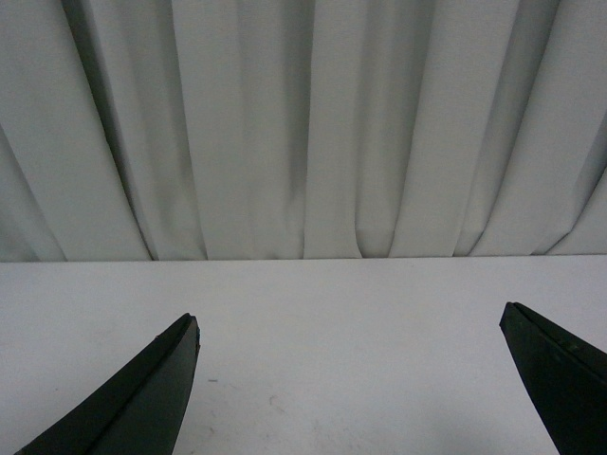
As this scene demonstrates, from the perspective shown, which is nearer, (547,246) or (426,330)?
(426,330)

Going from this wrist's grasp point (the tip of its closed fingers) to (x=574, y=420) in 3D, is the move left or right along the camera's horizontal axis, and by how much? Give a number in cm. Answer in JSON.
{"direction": "right", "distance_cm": 4.6}

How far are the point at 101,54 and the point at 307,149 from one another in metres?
0.246

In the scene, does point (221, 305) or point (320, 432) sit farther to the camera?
point (221, 305)

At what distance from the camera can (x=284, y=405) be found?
0.371m

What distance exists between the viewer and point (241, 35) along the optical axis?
0.391 meters

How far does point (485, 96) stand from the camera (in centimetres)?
41.0

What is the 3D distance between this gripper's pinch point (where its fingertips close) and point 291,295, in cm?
42.2

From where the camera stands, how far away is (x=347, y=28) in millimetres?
378

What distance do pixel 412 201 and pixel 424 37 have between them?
0.196m

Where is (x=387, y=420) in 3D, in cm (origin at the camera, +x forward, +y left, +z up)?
(35.7, -7.9, -17.9)

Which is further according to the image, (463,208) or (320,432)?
(463,208)

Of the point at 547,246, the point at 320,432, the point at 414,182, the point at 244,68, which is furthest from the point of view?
the point at 547,246

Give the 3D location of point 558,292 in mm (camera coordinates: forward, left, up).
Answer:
(517, -351, -84)

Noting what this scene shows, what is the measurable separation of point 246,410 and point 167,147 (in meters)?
0.327

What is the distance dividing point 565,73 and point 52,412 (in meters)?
0.632

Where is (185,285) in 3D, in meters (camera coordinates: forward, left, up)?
(0.534, 0.168, -0.076)

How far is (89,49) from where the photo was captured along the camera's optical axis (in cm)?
41.8

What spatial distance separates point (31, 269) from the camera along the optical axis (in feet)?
1.875

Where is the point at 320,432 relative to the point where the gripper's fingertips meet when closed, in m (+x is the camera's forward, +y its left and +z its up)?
(0.247, -0.007, -0.163)

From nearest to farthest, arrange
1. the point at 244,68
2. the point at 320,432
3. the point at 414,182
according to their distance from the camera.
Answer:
1. the point at 320,432
2. the point at 244,68
3. the point at 414,182

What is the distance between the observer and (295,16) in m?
0.392

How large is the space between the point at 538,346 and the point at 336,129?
0.387 m

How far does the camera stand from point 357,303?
0.500 metres

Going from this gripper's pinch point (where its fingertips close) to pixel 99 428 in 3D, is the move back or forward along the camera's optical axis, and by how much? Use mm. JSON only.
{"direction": "back", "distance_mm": 34}

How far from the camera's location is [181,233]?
1.836ft

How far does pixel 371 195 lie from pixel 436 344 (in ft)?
0.672
